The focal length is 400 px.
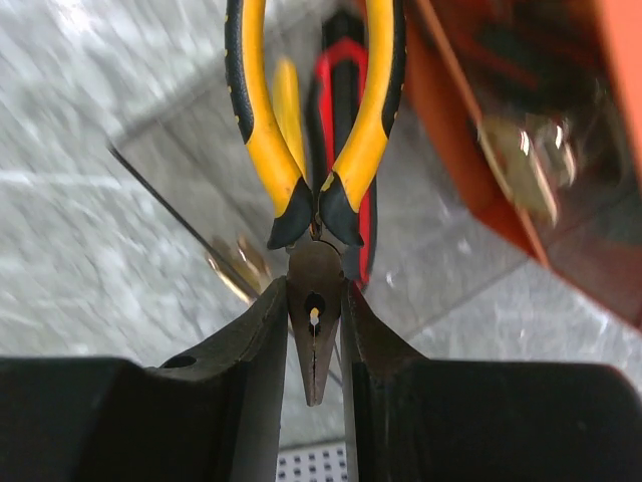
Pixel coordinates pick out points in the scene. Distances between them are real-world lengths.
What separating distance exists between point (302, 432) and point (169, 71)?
0.27m

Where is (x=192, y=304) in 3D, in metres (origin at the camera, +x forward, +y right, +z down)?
(0.249, -0.086, 0.042)

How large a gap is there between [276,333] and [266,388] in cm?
1.8

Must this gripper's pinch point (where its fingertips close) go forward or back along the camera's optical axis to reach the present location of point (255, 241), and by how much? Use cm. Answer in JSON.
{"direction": "forward", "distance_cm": 9.1}

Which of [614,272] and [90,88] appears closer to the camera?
[614,272]

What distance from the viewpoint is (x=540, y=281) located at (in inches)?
11.69

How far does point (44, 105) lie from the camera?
191 millimetres

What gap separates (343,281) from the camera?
137 mm

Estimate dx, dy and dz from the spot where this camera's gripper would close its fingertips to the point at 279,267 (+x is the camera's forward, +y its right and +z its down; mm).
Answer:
(99, -26, 0)

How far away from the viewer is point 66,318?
0.776 feet

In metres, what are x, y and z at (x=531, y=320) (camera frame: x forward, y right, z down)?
(0.311, 0.161, 0.065)

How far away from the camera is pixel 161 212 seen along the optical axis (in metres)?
0.22

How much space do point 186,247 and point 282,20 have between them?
135 mm

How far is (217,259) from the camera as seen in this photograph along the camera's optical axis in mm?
240

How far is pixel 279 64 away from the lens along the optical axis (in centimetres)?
20.2

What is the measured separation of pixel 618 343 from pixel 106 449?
1.383 ft

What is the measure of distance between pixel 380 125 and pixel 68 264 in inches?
7.85

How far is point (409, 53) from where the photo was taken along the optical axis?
21.0 centimetres

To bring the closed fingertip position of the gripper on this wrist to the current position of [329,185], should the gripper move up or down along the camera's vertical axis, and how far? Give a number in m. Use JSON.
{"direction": "up", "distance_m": 0.036}

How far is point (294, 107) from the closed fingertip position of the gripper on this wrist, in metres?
0.10

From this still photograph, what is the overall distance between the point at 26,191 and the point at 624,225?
263 millimetres

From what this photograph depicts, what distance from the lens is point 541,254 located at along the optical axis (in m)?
0.19

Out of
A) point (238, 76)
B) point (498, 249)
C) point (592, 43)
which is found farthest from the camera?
point (498, 249)

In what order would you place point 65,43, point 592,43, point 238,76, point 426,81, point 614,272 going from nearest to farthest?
1. point 592,43
2. point 238,76
3. point 614,272
4. point 65,43
5. point 426,81

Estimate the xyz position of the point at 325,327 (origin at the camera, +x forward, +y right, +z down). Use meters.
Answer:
(0.141, -0.001, 0.032)

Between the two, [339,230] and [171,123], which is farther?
[171,123]
